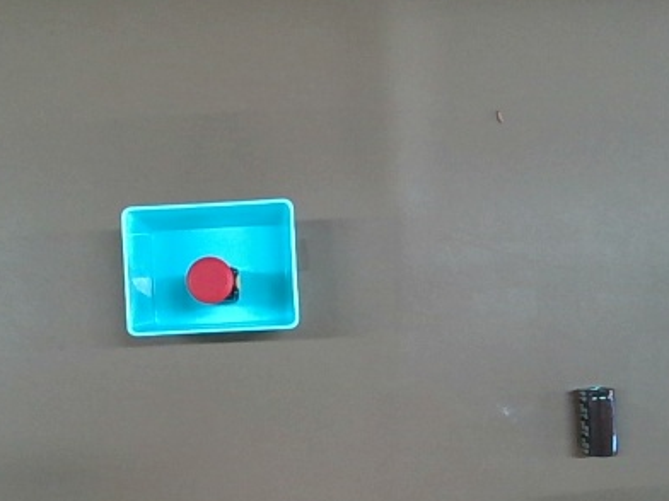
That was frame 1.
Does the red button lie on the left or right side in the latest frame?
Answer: left
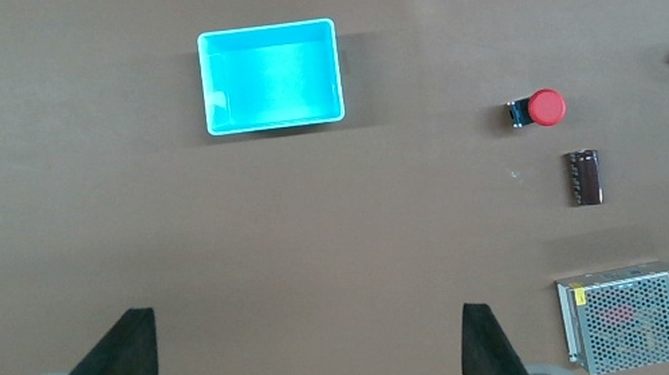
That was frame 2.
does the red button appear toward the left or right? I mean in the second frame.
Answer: right
